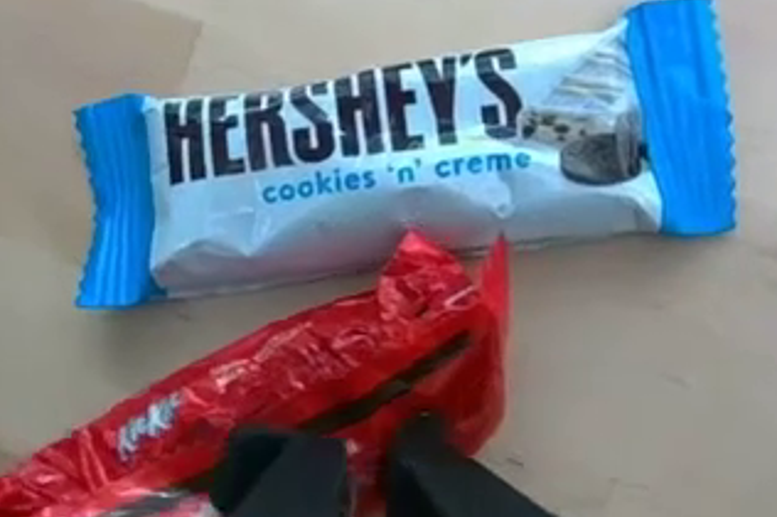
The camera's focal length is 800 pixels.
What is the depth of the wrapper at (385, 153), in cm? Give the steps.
True size: about 8.9 cm
Edge pixels: (95, 190), (727, 111)
Apparent size = sqrt((727 - 95)^2 + (190 - 111)^2) = 637 px
Distance = focal length * true size / apparent size = 800 * 8.9 / 637 = 11.2 cm
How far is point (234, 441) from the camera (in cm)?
10.4
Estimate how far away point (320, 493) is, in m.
0.080
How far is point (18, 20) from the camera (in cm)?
13.1
